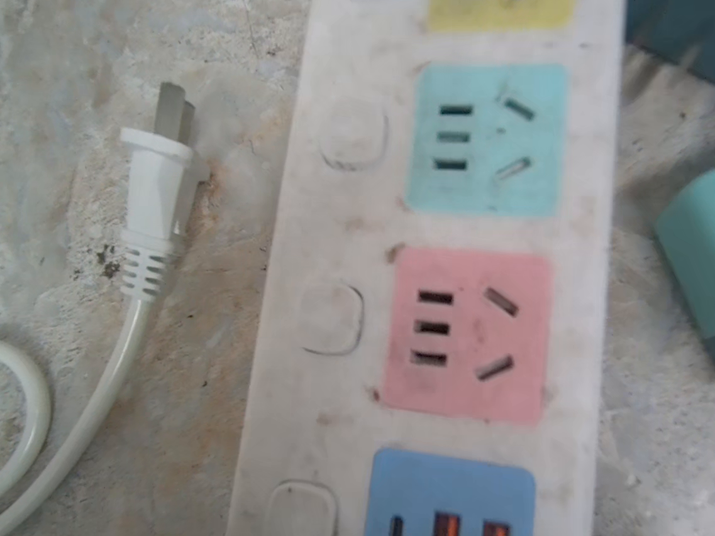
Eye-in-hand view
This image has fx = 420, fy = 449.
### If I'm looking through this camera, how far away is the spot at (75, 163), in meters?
0.170 m

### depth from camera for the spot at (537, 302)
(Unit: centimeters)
7.8 cm

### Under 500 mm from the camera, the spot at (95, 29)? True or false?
true

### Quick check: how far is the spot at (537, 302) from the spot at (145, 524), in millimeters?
126 mm

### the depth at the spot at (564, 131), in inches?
3.4 in

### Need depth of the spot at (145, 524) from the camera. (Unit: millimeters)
125 mm

